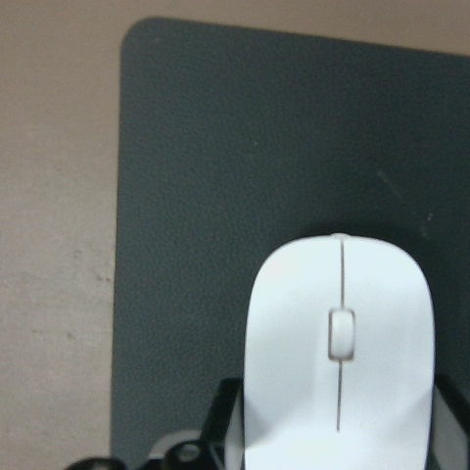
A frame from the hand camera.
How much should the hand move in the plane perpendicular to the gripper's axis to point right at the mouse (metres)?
0.000 to the right and 0.024 up

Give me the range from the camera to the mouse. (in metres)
0.135

